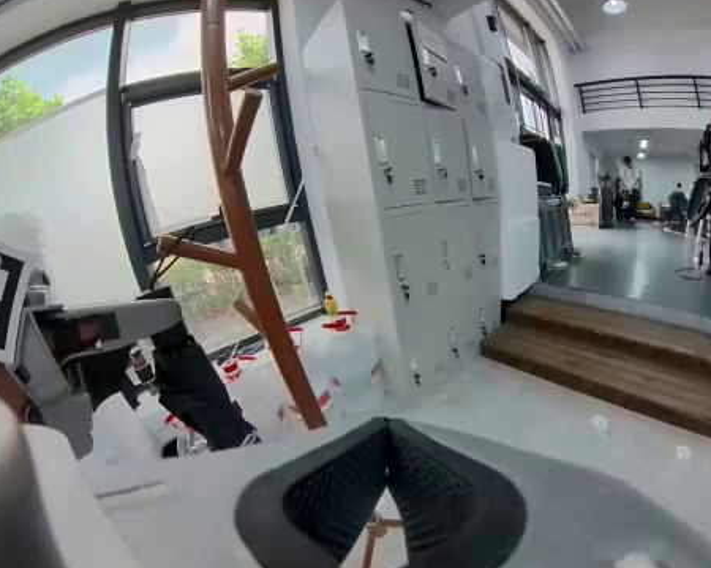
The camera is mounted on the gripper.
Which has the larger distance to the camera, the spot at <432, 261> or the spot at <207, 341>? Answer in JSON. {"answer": "spot at <207, 341>"}
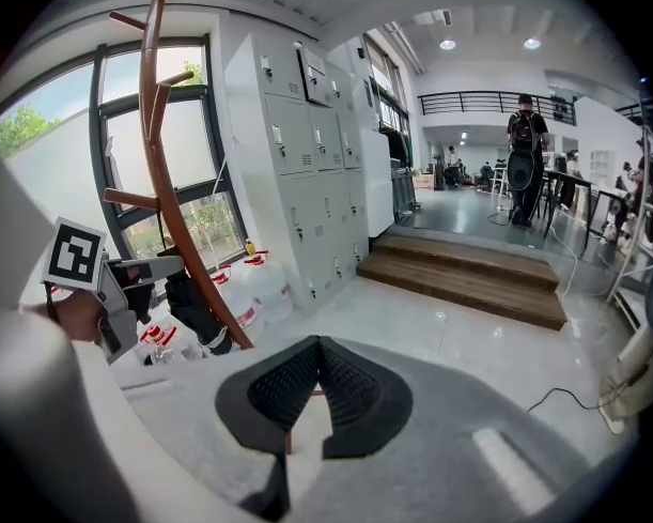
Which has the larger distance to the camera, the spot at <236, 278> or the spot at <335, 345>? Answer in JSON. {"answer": "spot at <236, 278>"}
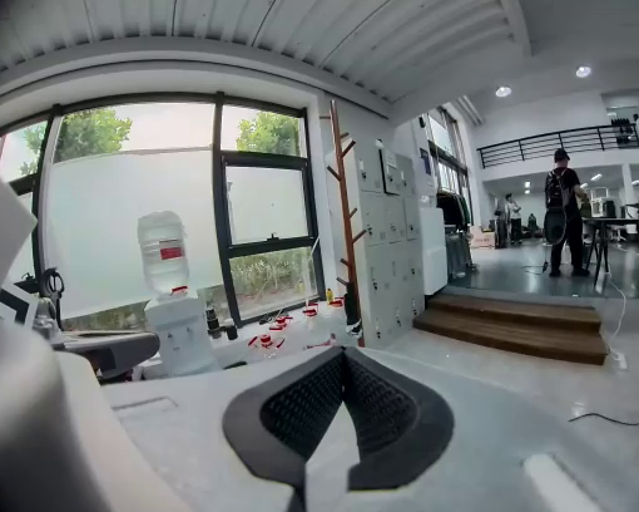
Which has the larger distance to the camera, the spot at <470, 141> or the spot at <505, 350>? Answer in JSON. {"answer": "spot at <470, 141>"}
